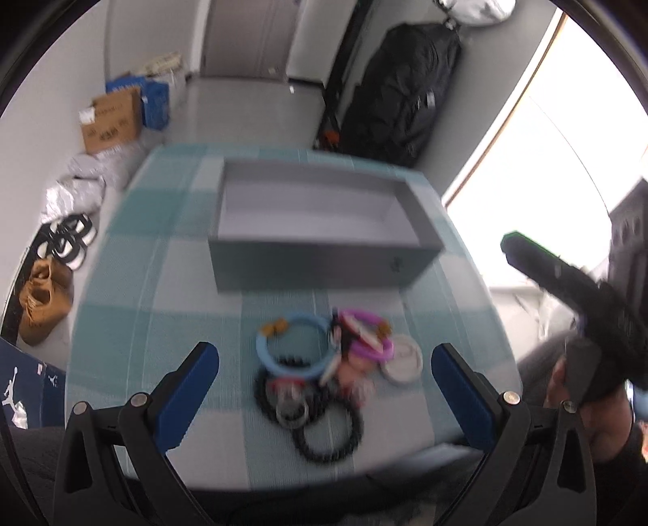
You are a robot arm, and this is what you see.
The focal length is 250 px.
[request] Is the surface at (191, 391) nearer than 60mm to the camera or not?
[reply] no
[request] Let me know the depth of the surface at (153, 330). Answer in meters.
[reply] Looks like 0.142m.
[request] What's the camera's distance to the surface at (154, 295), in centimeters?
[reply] The depth is 15.6cm.
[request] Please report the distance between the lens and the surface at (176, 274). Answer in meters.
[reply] That's 0.171m.
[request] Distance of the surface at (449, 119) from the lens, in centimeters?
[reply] Close to 41.8cm.
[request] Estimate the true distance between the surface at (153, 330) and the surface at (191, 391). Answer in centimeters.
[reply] I get 9.8cm.
